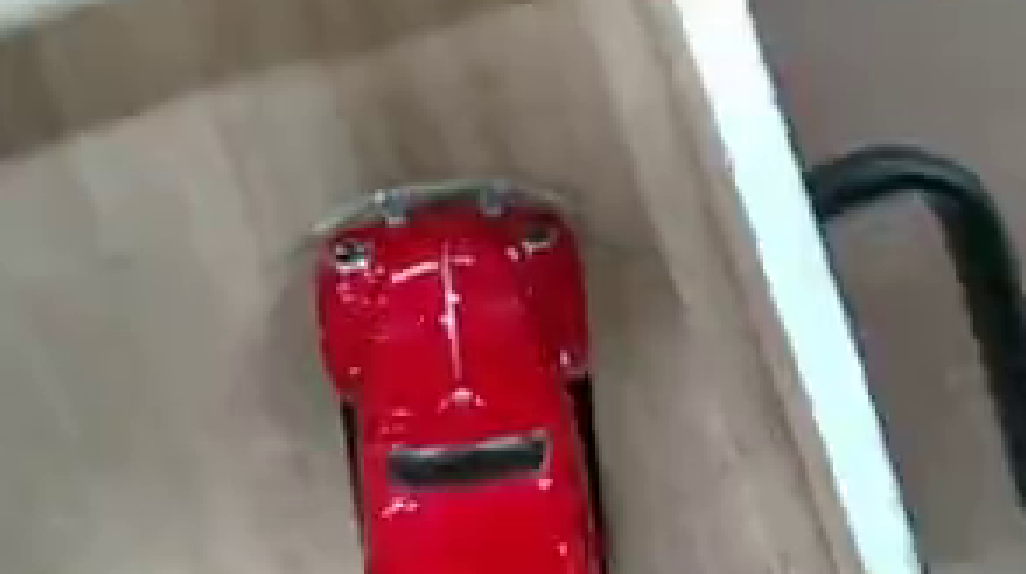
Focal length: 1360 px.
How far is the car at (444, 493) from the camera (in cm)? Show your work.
True size ≈ 4.0 cm
Endpoints: (354, 502), (597, 478)
Size in the image = √((597 − 354)² + (502 − 478)²) = 244 px
Depth = focal length × true size ÷ size in the image = 1360 × 4.0 ÷ 244 = 22.3 cm
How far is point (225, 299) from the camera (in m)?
0.23
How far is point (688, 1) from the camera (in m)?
0.19
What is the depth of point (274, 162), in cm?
22.4
